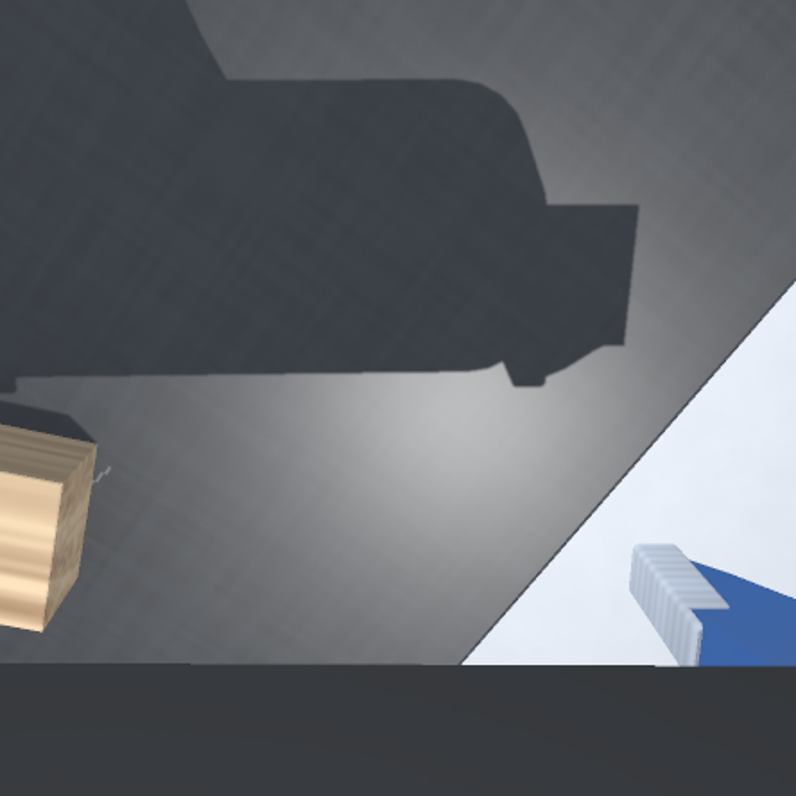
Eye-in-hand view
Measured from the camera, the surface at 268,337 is 0.17 meters away.
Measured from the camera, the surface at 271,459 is 0.18 meters away.
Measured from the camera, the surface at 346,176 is 0.16 meters away.
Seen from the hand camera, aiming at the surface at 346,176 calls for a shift up.
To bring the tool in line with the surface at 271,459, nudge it left.
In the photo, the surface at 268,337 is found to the left of the gripper.
